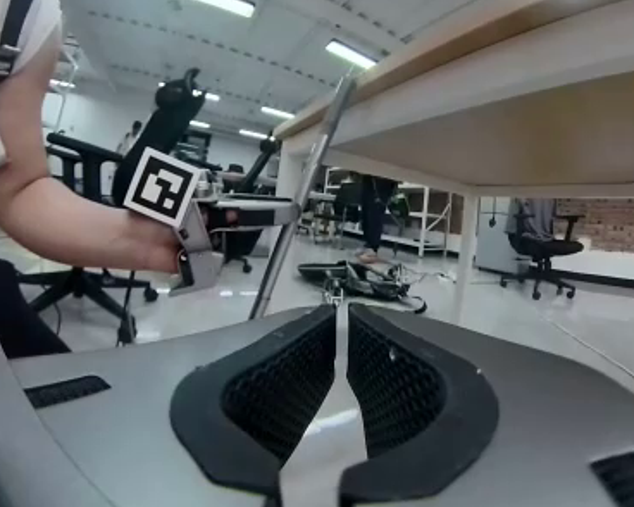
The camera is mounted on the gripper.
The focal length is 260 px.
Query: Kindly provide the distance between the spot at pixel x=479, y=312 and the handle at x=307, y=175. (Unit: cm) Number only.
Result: 160.6
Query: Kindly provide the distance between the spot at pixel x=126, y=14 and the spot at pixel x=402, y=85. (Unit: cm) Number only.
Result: 454.4
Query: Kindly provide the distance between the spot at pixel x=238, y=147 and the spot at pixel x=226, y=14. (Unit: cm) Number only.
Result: 286.8
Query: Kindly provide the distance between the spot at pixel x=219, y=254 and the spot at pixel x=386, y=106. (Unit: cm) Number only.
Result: 28.4
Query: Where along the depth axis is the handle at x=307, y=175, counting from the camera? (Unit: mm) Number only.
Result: 333
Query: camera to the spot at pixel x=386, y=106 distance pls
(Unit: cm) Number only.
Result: 29.6
